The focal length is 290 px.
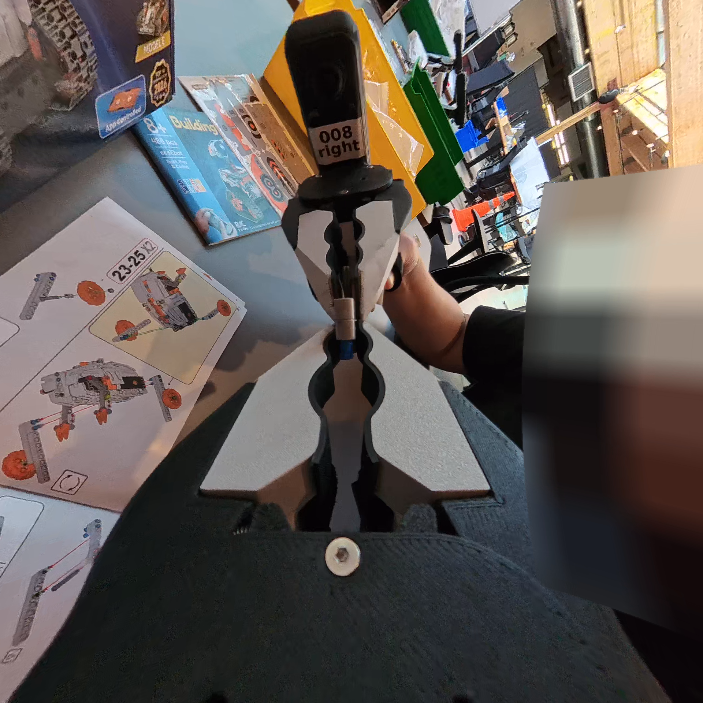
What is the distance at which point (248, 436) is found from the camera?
3.03 inches

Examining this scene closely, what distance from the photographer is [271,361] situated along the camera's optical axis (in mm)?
293

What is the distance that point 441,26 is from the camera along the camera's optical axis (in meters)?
1.27

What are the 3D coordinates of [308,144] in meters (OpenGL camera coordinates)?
(-0.064, 0.307, -0.437)

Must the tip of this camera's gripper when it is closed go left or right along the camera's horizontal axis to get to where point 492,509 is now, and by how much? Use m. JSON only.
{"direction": "right", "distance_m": 0.030}

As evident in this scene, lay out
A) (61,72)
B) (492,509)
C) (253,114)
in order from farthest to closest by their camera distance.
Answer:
(253,114)
(61,72)
(492,509)

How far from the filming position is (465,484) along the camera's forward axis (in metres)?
0.07

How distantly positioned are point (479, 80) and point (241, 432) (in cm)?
272.2

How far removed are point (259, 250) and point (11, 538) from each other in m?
0.27

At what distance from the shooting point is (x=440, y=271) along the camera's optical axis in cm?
117.6

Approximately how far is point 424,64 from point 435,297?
3.663 feet

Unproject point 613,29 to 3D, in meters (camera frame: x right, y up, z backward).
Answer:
(3.991, 4.913, -4.500)

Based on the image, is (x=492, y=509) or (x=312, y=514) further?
(x=312, y=514)

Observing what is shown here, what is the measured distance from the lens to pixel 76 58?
0.16m

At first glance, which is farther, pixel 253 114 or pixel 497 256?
pixel 497 256

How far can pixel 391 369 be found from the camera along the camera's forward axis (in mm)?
100

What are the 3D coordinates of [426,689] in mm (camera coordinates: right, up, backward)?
(10, -43, -38)

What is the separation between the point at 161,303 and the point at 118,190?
3.57 inches

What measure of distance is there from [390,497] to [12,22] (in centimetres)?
24.0

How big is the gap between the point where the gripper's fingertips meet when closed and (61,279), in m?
0.19

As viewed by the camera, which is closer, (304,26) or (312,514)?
(304,26)

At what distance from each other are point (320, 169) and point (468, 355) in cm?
31.7

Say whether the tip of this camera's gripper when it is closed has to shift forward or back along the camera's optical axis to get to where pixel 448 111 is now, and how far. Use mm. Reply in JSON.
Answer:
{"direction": "forward", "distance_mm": 746}

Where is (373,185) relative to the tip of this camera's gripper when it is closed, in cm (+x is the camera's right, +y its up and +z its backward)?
(1.6, 10.4, -5.8)

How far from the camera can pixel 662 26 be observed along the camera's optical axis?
4.36 m

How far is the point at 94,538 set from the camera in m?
0.16

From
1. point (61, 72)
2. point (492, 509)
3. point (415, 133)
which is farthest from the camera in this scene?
point (415, 133)
